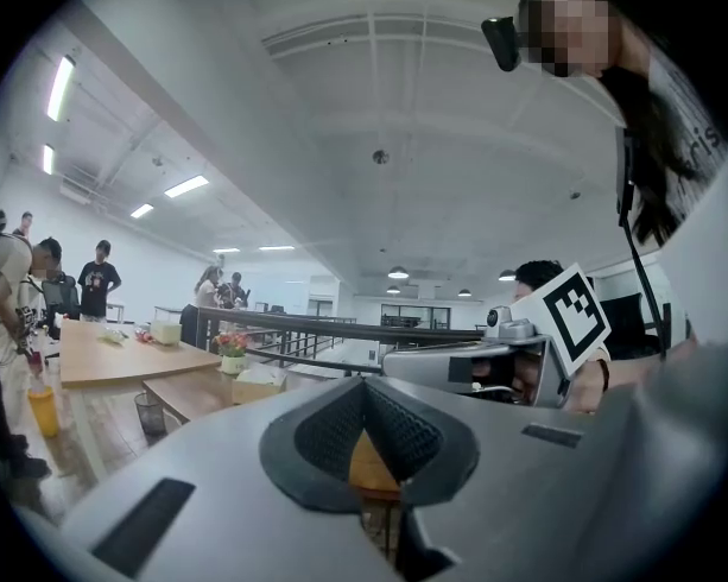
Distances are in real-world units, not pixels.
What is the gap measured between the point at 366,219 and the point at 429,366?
14.005 ft

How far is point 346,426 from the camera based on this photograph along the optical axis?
0.274 ft

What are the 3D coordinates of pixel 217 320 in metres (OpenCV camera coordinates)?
(-1.021, 0.206, 1.046)

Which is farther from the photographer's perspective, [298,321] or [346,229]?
[346,229]

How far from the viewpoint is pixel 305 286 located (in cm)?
556.4

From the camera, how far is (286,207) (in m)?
2.012

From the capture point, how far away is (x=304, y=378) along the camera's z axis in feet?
2.567

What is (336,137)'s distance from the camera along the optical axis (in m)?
2.110

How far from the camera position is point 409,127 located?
1881mm

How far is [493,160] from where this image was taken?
2.044m

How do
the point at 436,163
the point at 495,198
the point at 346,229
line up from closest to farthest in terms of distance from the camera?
the point at 436,163
the point at 495,198
the point at 346,229

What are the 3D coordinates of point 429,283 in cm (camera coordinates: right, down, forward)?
(234.3, -27.7, 620.7)

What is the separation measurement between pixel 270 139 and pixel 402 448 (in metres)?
2.289

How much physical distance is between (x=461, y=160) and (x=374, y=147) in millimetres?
1365

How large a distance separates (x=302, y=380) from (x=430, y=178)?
3.386m

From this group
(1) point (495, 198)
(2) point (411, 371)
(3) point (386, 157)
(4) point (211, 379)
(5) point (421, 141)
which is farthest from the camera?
(1) point (495, 198)

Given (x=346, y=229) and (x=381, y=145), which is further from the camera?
(x=346, y=229)

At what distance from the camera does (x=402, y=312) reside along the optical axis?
6.656 meters

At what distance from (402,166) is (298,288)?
4.473 meters

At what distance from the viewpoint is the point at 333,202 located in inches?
127.90

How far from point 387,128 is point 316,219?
175.2cm

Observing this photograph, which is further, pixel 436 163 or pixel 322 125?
pixel 436 163

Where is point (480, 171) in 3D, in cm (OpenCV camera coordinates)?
(191.0, -196.3, 231.0)
